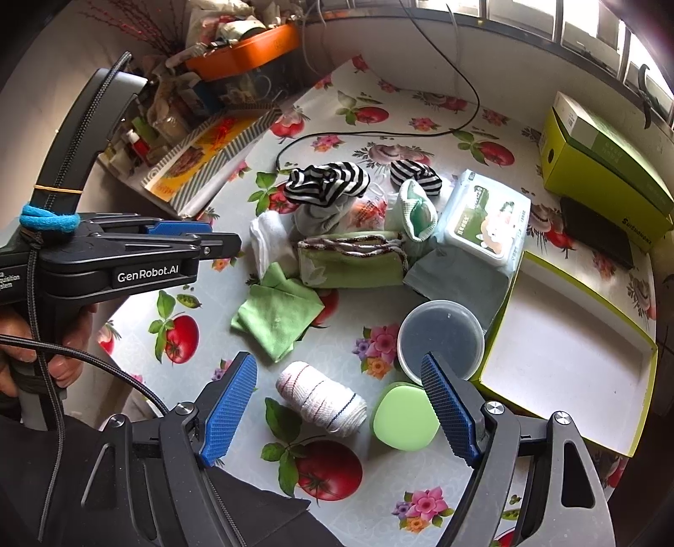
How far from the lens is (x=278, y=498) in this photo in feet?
0.640

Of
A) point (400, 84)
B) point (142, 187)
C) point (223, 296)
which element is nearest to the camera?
point (223, 296)

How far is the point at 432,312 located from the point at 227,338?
9.00 inches

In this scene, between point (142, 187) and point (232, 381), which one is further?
point (142, 187)

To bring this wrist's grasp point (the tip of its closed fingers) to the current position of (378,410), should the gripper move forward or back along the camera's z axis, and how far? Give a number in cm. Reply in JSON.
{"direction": "forward", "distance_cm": 4.1}

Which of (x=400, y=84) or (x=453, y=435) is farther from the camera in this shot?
(x=400, y=84)

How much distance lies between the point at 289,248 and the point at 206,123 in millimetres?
557

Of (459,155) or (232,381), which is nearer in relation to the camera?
(232,381)

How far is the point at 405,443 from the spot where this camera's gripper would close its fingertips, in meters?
0.094

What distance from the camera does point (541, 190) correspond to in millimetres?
289

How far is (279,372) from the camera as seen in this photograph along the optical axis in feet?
0.842

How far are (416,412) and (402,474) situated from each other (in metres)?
0.091

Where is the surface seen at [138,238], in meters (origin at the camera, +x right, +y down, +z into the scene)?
(-0.097, -0.023, 0.099)

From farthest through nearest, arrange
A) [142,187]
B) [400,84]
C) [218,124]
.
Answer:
[218,124]
[142,187]
[400,84]

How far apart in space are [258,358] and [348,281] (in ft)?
0.426

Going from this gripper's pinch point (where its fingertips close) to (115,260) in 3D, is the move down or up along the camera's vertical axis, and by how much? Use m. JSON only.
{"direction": "up", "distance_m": 0.046}

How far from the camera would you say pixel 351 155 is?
376mm

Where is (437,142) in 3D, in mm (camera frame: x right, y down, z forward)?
(169, -241, 361)

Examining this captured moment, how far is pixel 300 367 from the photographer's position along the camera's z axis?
22.1 cm

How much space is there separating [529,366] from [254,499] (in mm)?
317

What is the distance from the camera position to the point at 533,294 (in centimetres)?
23.0

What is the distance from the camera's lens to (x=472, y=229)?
0.683ft

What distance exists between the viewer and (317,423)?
19.5cm

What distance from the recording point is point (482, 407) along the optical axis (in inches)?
2.92

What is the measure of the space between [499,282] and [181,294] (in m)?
0.392

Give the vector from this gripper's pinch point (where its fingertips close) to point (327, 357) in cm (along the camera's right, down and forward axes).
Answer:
(-1.0, 3.6, 12.5)

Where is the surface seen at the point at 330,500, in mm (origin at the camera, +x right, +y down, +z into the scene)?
(-6, 211, 189)
